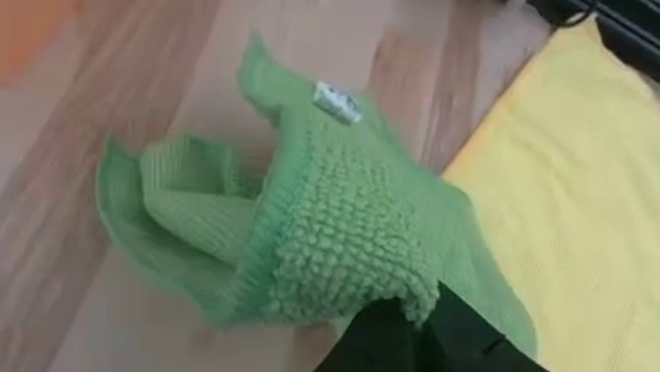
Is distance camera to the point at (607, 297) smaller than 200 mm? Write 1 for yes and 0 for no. 0
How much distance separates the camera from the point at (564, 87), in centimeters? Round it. The camera is 38 cm from the point at (564, 87).
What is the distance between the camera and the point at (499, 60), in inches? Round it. Roughly 14 in.
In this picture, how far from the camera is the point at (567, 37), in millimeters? Approximately 400 mm.
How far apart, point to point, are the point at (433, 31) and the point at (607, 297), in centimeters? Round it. About 20 cm.
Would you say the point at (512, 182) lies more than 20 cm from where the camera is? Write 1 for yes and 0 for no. 1
